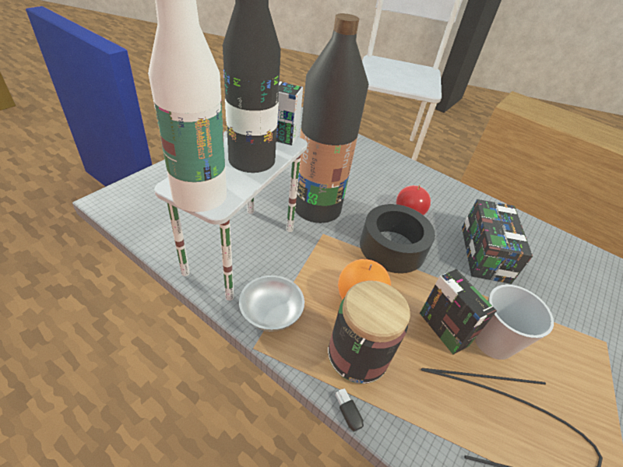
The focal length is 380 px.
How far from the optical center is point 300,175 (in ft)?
2.02

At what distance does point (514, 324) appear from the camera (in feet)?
1.72

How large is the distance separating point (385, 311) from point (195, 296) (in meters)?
0.27

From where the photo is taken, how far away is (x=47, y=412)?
112.6 centimetres

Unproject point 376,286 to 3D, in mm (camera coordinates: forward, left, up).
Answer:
(433, -73, -59)

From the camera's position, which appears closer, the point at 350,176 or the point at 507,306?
the point at 507,306

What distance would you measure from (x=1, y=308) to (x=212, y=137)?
1.44m

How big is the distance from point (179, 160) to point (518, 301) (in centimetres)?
45.5

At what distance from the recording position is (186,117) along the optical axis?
336mm

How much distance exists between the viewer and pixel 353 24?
0.47 meters

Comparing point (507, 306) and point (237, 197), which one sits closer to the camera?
point (237, 197)

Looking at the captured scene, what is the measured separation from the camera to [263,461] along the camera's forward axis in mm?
1097

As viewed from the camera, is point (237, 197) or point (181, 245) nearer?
point (237, 197)

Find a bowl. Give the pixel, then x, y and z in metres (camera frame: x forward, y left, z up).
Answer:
(271, 303), at (0.529, 0.055, -0.096)

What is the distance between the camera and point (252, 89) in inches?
15.69

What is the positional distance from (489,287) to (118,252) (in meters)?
1.45

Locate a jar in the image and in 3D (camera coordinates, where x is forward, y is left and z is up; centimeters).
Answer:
(367,331), at (39.0, -5.7, -10.0)

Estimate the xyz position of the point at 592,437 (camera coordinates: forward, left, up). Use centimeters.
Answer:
(44.9, -32.9, -24.0)

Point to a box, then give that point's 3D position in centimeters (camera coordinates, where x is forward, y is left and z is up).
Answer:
(456, 311), at (47.8, -18.1, -9.8)

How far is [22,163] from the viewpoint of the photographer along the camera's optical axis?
1904 mm
